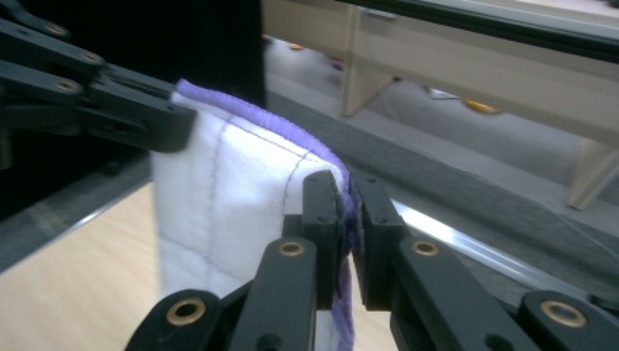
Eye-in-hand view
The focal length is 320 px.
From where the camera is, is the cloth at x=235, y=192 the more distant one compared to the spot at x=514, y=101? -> No
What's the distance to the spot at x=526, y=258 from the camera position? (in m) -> Approx. 1.181m
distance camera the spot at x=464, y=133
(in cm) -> Approx. 172.0cm
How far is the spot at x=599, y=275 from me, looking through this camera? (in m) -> Approx. 1.130m
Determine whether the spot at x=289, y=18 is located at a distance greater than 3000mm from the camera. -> No
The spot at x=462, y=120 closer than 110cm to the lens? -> No
